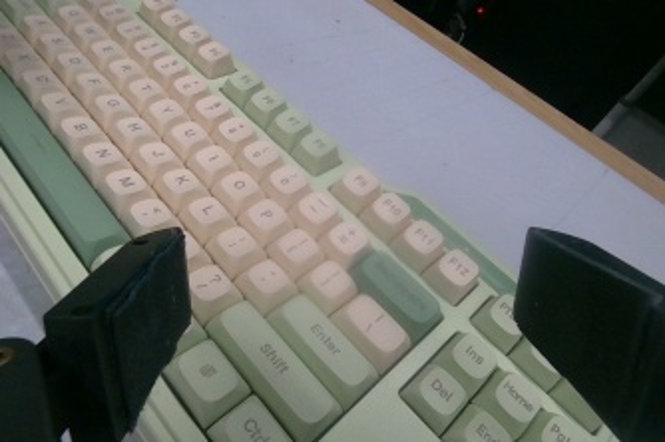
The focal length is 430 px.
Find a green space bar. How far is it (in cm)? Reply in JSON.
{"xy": [88, 223], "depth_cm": 15.5}
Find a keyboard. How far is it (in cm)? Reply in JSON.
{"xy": [357, 369], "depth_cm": 14.3}
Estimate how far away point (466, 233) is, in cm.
20.4
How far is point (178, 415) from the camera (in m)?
0.128
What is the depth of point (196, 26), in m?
0.245
